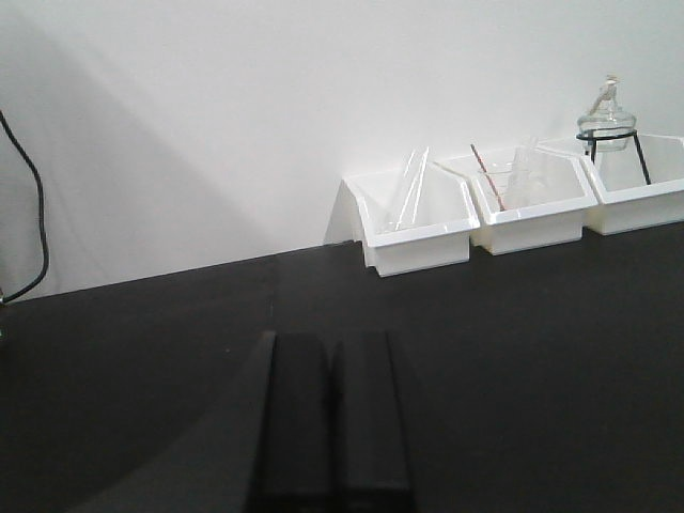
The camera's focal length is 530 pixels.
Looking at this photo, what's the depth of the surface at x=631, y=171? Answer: The surface at x=631, y=171 sits about 85.1 centimeters away.
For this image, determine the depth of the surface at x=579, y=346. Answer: About 48.8 centimeters.
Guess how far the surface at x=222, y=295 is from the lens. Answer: It's 76.9 centimeters away.
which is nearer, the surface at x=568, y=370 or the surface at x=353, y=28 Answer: The surface at x=568, y=370 is nearer.
